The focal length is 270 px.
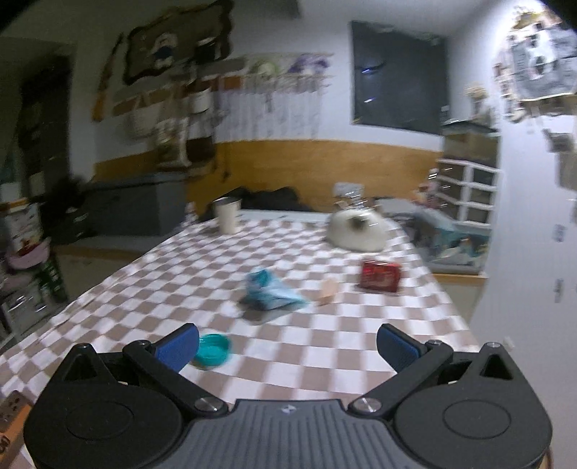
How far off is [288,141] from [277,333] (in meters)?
1.471

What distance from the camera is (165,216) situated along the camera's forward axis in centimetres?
154.7

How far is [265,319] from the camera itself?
1.364 feet

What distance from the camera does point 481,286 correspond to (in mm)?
1093

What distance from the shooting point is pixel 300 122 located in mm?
1520

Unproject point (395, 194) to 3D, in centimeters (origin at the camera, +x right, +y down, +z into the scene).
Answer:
(68.0, -43.4, 157.5)

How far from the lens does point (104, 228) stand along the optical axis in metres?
1.565

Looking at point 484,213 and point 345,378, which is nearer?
point 345,378

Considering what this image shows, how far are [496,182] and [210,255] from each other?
1.259 m

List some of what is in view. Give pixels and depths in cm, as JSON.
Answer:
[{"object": "teal cap", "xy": [213, 350], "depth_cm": 33.5}, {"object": "crumpled blue wrapper", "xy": [269, 294], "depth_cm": 40.4}, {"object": "checkered table", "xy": [325, 343], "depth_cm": 36.1}, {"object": "red packet", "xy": [381, 276], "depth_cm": 48.6}]

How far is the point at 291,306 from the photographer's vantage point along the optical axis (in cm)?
45.3

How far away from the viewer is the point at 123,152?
1748 mm

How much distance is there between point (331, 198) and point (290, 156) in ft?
1.205

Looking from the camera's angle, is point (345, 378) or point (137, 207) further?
point (137, 207)

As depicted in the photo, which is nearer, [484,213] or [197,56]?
[484,213]

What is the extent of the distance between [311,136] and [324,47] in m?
0.641

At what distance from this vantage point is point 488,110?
0.913 m

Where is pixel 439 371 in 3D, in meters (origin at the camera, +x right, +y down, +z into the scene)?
(0.051, 0.037, 0.076)
